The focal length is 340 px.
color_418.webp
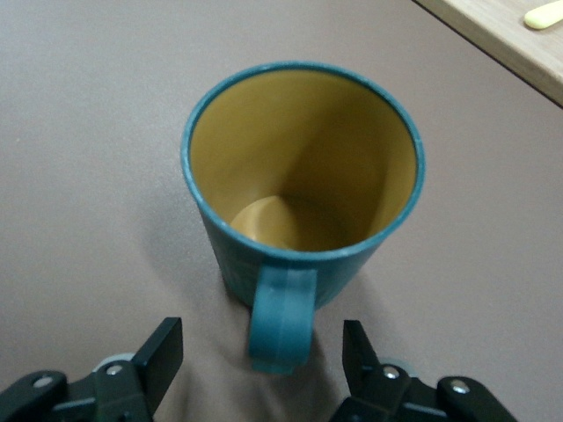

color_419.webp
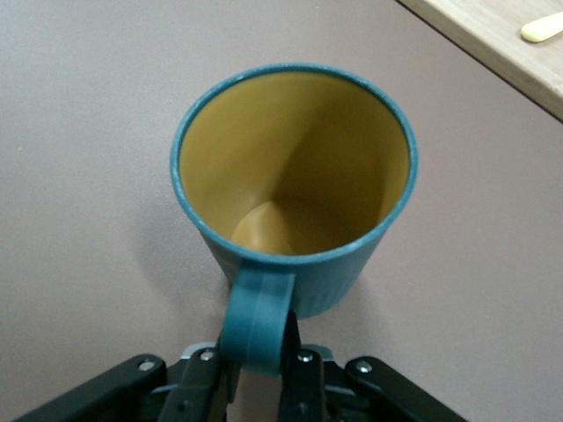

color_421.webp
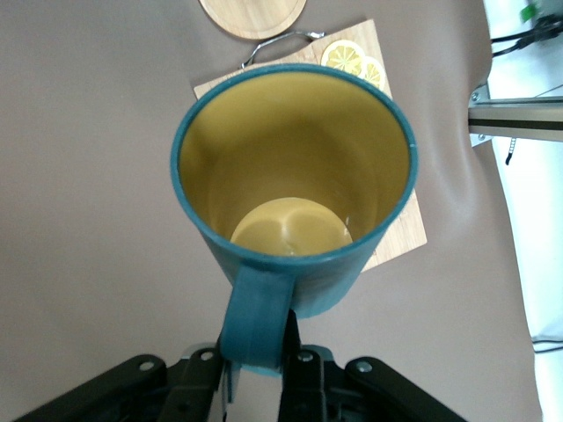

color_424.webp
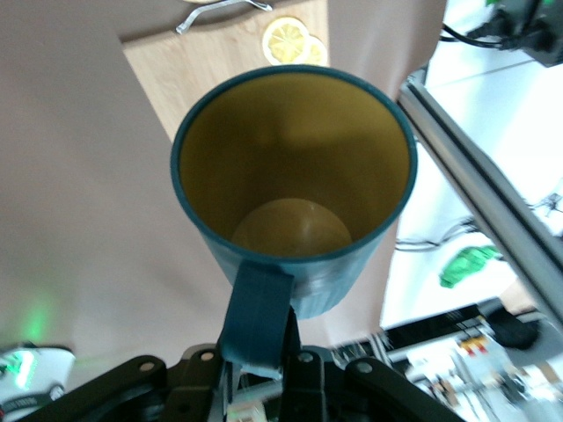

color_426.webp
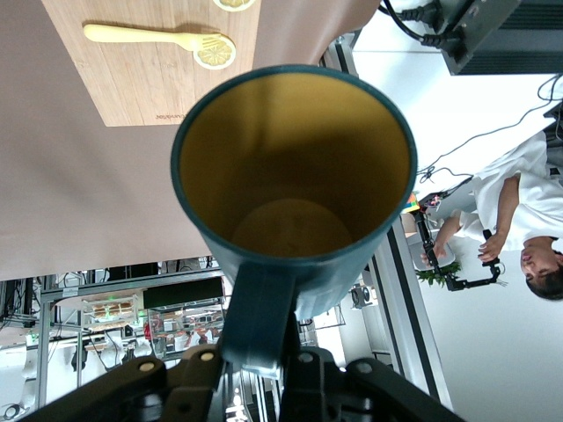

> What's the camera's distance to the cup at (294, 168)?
179 millimetres.
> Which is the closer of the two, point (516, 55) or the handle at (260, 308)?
The handle at (260, 308).
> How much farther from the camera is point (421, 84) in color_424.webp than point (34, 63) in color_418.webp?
257 millimetres.
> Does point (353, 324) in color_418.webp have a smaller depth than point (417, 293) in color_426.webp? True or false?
True.
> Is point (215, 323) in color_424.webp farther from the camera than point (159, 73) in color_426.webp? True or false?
True.
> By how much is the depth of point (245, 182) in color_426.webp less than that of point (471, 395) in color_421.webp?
505 millimetres.
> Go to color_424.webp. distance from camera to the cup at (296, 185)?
192 millimetres.
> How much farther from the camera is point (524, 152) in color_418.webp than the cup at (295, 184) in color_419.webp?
58 millimetres.
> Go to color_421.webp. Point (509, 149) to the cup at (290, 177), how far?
497 millimetres.
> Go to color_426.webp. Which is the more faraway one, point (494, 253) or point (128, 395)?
Point (494, 253).
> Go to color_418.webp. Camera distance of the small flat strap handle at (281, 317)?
97 millimetres.
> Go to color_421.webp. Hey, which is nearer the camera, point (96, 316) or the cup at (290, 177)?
The cup at (290, 177).
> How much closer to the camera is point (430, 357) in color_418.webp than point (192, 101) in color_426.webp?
380 millimetres.
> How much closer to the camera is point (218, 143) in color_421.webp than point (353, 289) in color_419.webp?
56 millimetres.
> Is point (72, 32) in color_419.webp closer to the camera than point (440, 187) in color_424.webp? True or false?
True.
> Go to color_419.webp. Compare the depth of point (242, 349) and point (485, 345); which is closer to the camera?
Point (242, 349).
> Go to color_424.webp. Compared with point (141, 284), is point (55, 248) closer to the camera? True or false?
True.
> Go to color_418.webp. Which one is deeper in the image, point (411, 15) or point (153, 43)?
Point (411, 15).
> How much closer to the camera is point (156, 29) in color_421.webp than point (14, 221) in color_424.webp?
159 millimetres.
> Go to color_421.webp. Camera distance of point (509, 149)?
530 millimetres.
